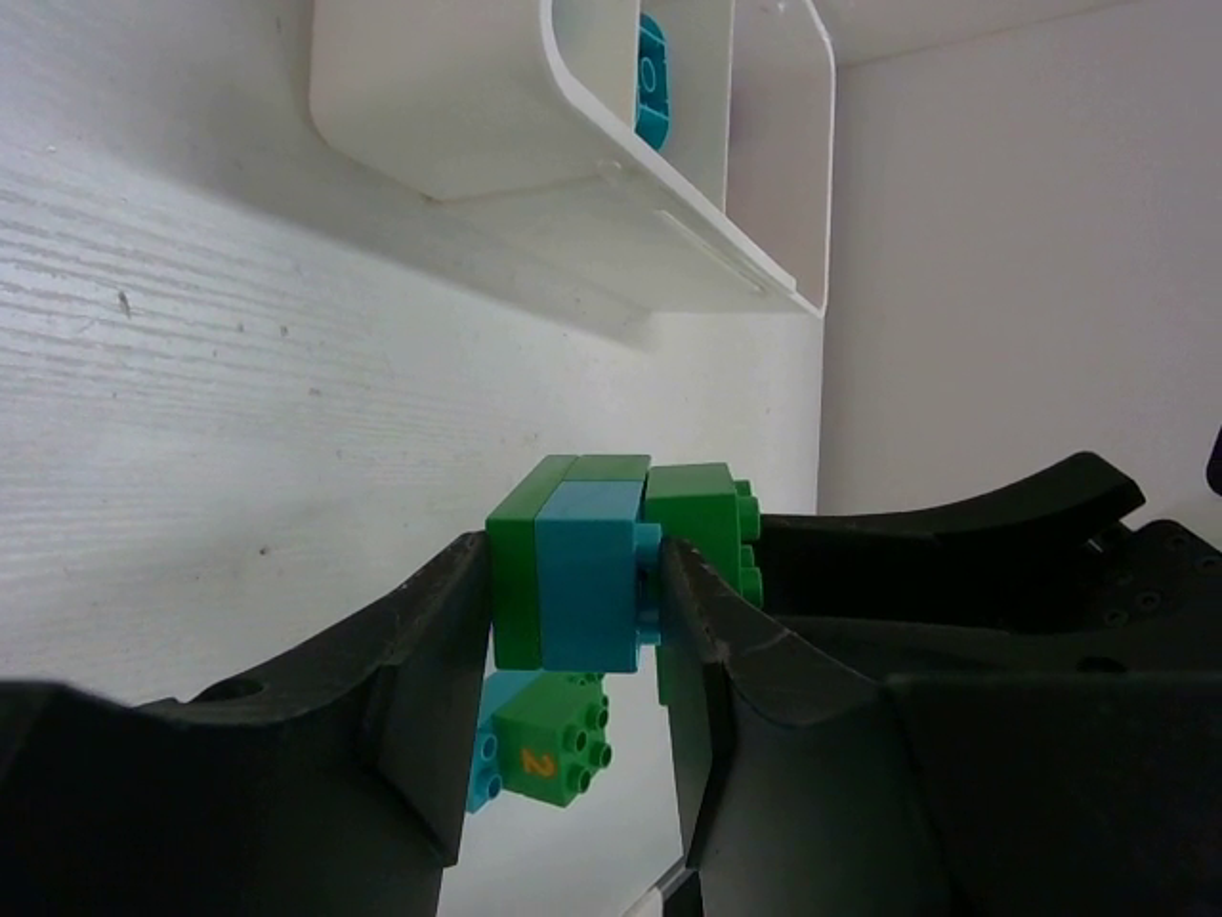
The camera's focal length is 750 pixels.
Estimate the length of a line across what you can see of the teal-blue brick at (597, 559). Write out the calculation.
Real size ≈ 4.0 cm
Opposite edges: (597, 482), (597, 671)
Size in pixels = 671 - 482 = 189 px
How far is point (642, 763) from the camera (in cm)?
42.7
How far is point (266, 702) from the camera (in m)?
0.068
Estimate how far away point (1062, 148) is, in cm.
70.8
